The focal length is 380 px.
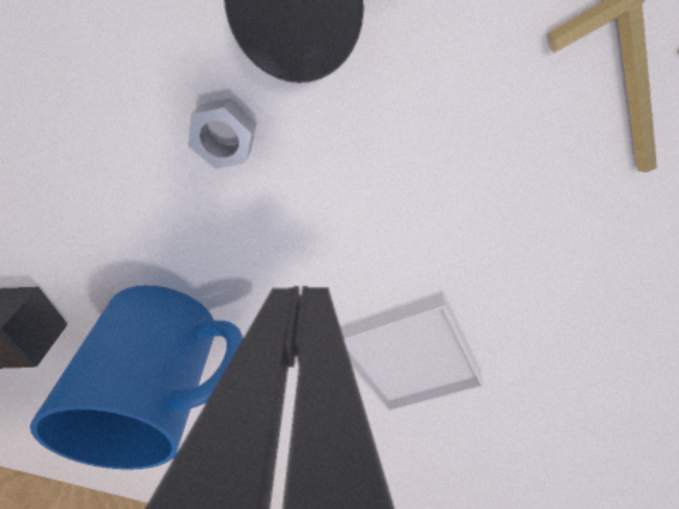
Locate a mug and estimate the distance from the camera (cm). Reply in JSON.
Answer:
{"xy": [135, 381], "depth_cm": 19.6}

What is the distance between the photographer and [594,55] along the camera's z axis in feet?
0.520

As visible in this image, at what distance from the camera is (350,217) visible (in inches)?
8.29

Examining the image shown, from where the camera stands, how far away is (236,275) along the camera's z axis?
23.8 cm

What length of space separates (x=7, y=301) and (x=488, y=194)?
0.288 m

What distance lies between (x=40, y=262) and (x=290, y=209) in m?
0.157

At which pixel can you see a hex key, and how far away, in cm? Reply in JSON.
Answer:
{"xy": [631, 65], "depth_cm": 15.5}

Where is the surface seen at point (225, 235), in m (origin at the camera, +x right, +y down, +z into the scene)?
(-0.065, -0.011, 0.219)

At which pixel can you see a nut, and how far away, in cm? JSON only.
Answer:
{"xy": [211, 144], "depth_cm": 17.8}

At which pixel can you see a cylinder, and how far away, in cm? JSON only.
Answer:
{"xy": [296, 34], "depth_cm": 12.0}

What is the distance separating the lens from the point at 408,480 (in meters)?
0.441

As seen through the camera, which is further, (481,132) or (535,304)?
(535,304)

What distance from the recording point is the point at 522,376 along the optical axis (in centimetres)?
30.9

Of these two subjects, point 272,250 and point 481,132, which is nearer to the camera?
point 481,132

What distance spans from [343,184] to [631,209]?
16.2 centimetres

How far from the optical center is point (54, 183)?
0.651ft

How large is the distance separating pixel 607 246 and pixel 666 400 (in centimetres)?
22.1

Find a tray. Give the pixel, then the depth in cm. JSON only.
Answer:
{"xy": [412, 354], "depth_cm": 28.4}

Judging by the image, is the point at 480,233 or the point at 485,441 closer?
the point at 480,233

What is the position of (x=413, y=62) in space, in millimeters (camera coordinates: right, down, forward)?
(32, -82, 161)

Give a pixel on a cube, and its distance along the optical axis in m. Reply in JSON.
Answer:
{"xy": [4, 328], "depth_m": 0.219}

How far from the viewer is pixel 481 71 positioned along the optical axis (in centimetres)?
16.3

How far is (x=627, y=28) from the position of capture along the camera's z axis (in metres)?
0.146
